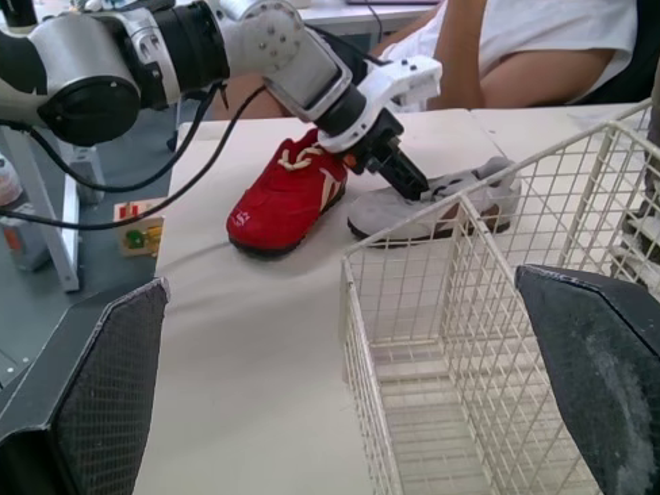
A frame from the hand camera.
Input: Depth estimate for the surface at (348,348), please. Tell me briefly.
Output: Roughly 0.339 m.
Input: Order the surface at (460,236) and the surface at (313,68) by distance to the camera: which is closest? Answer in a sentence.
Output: It looks like the surface at (460,236) is nearer.
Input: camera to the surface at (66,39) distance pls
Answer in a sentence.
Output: It's 0.330 m away.
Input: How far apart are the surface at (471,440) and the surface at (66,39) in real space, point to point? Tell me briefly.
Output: Roughly 0.363 m in a straight line.
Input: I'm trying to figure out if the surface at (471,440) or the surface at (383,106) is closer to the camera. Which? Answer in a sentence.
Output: It's the surface at (471,440).
